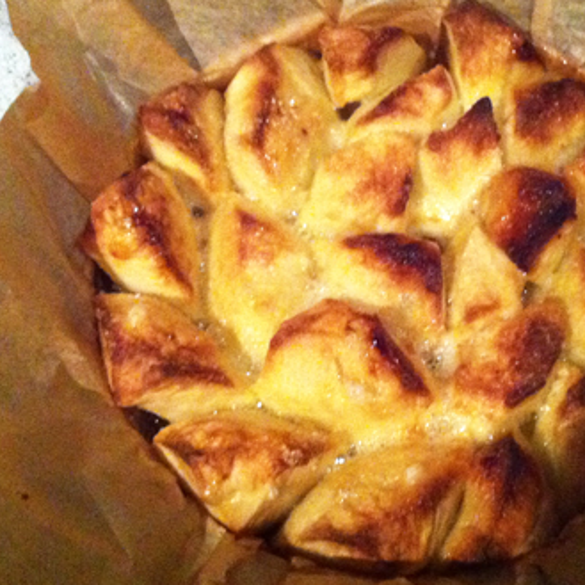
- Which object, the spot at column 507, row 143 or the spot at column 63, row 381, has more distance to the camera? Answer in a sentence.
- Depth comparison of the spot at column 507, row 143 and the spot at column 63, row 381: the farther is the spot at column 507, row 143.
- Which object, the spot at column 582, row 61 or the spot at column 516, row 384, has more distance to the camera? Answer in a sentence.
- Depth comparison of the spot at column 582, row 61 and the spot at column 516, row 384: the farther is the spot at column 582, row 61.
- Could you work out the distance between the spot at column 582, row 61 and the baked apple piece near column 278, row 127? Answer in a sentence.
- distance from the spot at column 582, row 61 to the baked apple piece near column 278, row 127 is roughly 12.0 centimetres
- From the camera, how far is the baked apple piece near column 278, row 127? Answer in a sentence.
- Seen from the camera, the baked apple piece near column 278, row 127 lies at a depth of 35.8 centimetres.
